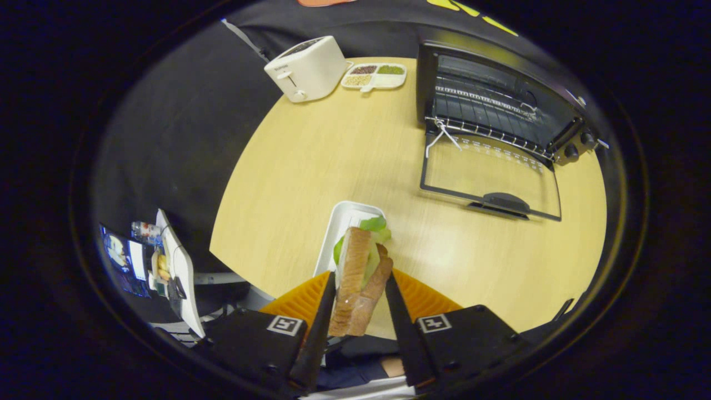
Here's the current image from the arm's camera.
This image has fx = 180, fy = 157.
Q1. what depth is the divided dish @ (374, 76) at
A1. ~35.1 centimeters

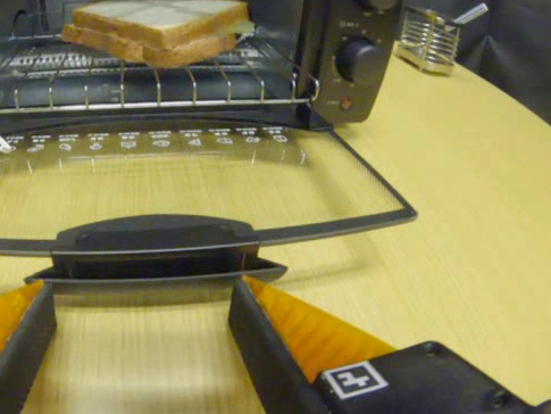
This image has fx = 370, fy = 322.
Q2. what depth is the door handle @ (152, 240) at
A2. ~13.7 centimeters

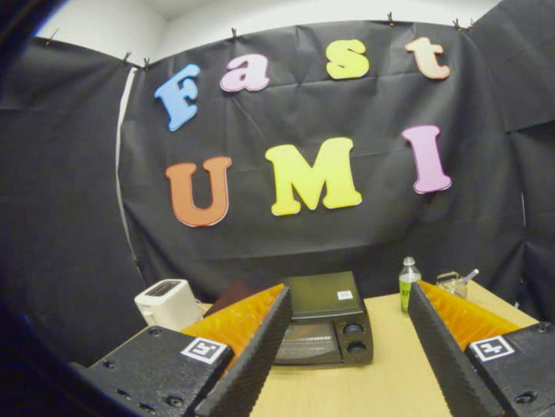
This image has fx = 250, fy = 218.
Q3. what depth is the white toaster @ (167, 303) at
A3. ~64.2 centimeters

